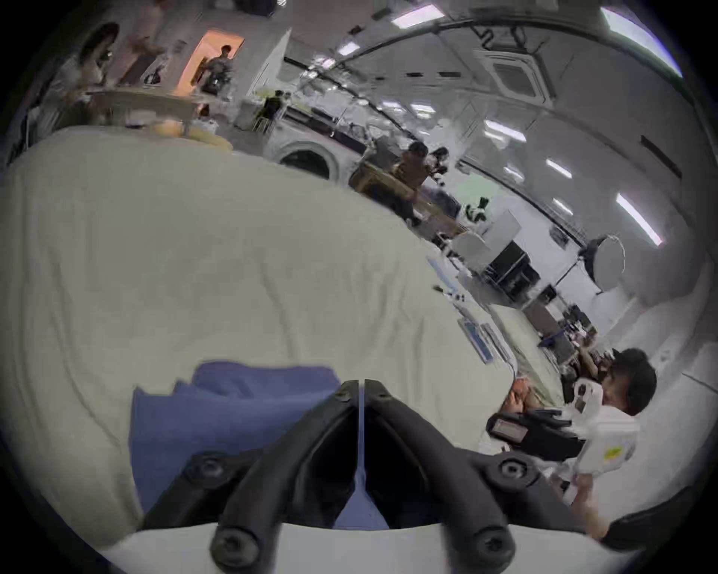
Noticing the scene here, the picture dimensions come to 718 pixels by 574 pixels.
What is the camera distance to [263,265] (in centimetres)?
33.1

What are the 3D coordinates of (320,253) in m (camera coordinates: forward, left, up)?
(0.469, 0.088, 0.077)

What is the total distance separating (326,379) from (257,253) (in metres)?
0.245

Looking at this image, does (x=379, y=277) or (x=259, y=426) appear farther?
(x=379, y=277)

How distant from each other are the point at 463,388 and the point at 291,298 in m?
0.374

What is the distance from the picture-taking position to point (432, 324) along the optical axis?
50.4 centimetres

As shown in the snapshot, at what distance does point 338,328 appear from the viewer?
32.3cm

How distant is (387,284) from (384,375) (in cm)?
27.5

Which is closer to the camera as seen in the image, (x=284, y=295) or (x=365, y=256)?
(x=284, y=295)

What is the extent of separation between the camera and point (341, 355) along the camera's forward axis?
0.933 feet

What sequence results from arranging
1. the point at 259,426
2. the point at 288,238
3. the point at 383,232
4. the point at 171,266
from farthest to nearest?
the point at 383,232
the point at 288,238
the point at 171,266
the point at 259,426

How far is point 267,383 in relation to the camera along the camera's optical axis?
196 millimetres

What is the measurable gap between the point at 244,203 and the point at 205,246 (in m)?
0.236

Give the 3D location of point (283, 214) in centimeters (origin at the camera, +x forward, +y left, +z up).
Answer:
(52.8, 20.3, 19.8)

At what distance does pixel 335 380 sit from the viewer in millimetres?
245

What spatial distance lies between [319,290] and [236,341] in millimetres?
181

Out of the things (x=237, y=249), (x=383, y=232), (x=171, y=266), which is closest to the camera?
(x=171, y=266)

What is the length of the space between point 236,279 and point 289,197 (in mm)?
482

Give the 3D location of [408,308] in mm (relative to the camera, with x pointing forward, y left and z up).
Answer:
(501, -118, -48)

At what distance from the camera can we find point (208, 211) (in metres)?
0.349

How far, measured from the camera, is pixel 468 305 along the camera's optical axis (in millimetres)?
801

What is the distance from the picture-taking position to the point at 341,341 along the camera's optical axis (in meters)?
0.304
